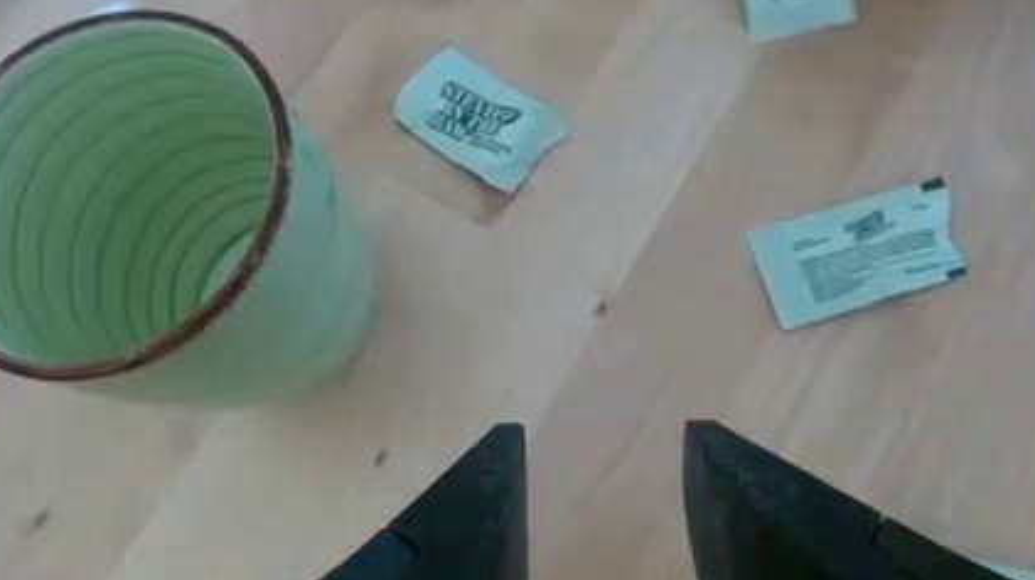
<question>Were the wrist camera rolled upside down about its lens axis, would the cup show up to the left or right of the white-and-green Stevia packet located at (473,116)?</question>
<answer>Right.</answer>
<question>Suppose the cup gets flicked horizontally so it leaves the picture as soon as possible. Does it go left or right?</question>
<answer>Left.</answer>
